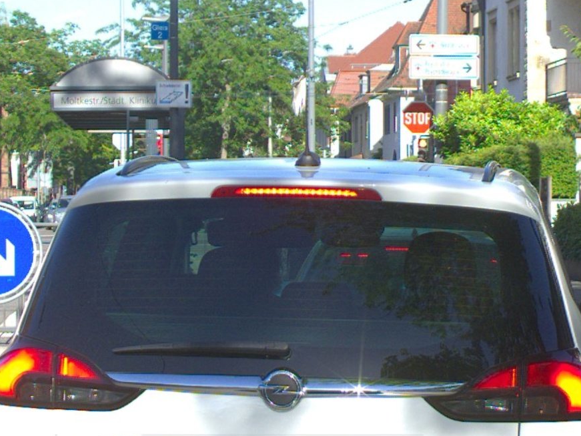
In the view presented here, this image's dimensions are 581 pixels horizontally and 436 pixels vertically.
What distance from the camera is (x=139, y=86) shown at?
31.4m

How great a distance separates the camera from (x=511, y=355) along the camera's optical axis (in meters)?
5.83

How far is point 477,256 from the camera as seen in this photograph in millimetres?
5912

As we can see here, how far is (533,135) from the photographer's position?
56912 mm

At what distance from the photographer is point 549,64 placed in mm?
66853

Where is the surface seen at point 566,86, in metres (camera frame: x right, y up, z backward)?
(8.08, 3.82, -66.96)

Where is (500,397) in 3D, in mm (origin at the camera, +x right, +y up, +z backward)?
(529, -449, -5749)

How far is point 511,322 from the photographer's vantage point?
589 centimetres

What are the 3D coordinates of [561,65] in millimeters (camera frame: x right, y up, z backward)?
(7936, 4439, -66915)

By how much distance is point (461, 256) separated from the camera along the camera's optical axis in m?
5.87

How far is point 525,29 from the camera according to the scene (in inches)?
2806

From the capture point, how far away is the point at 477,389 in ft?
19.5
